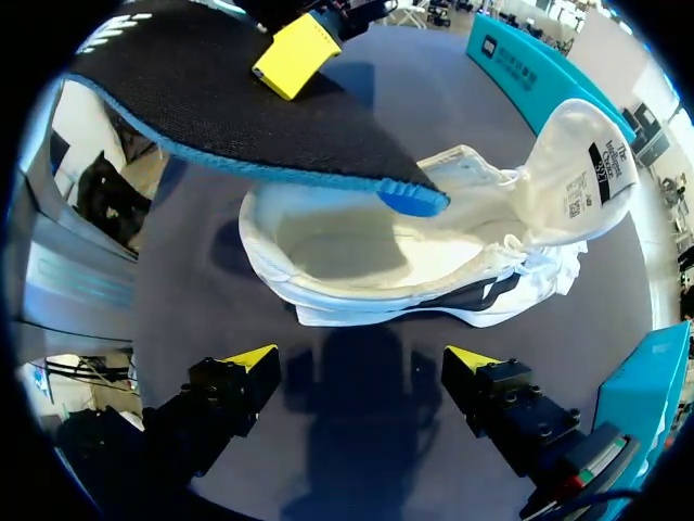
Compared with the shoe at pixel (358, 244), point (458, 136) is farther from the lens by 6.7 centimetres.
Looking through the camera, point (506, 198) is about 12.5 centimetres away.
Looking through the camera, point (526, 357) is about 17.4 centimetres away.
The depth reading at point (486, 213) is 15.4 centimetres.
